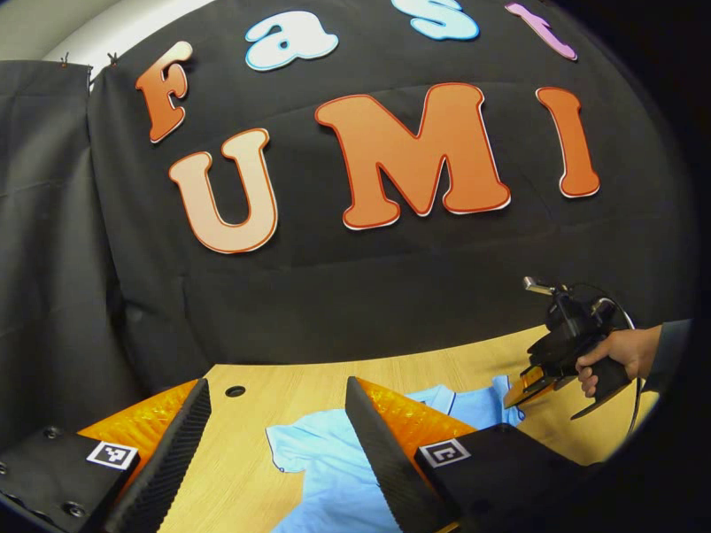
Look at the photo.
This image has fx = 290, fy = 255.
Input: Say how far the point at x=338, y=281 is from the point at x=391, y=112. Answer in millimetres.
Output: about 425 millimetres
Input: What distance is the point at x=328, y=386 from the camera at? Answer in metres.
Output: about 0.609 metres
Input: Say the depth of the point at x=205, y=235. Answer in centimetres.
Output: about 63.4 centimetres
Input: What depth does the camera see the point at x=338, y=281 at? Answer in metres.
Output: about 0.638 metres
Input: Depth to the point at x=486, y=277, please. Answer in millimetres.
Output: about 609 millimetres
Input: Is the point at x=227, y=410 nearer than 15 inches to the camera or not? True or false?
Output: false
